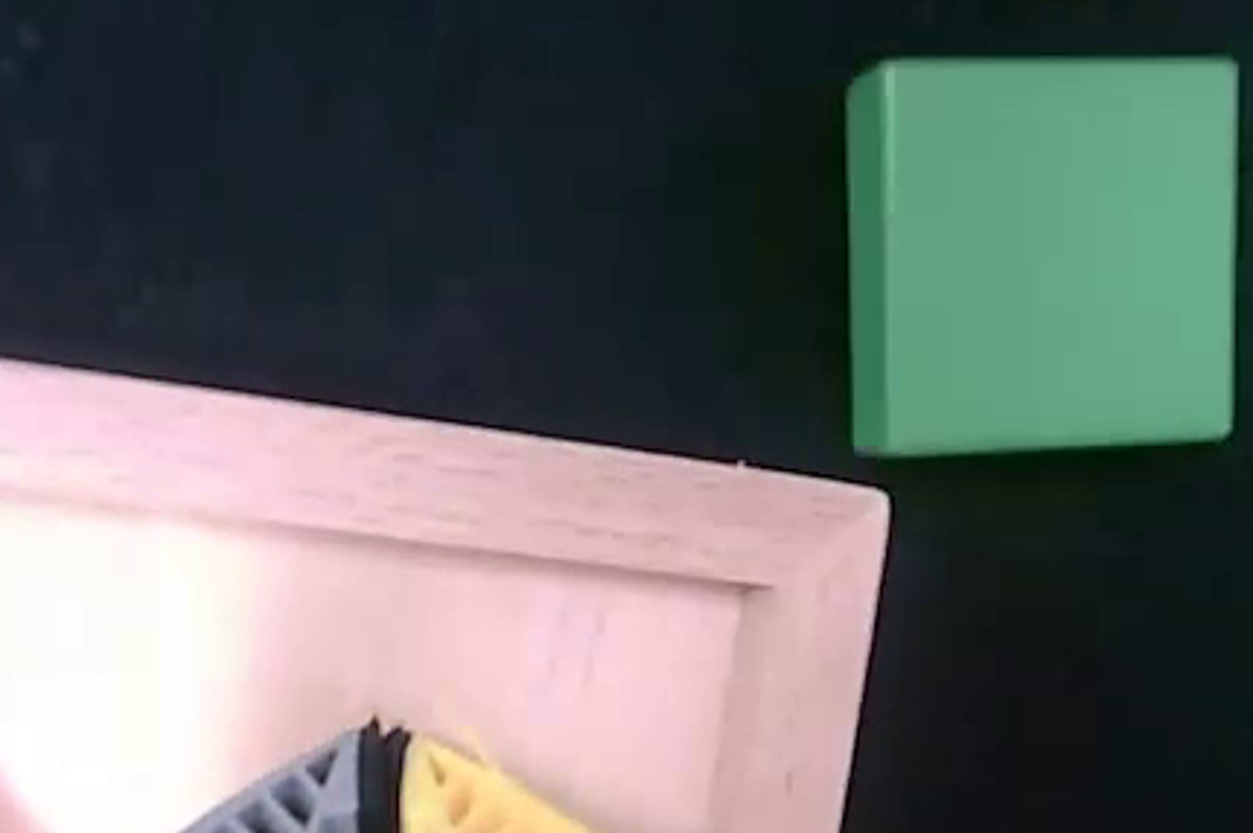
In this image, is the green square narrower than 2 inches? Return a boolean.
Answer: True
In the actual world, the green square at column 1041, row 249 is how far from the square wooden tray at column 808, row 732? Answer in inches. A rough figure will do.
Answer: 2
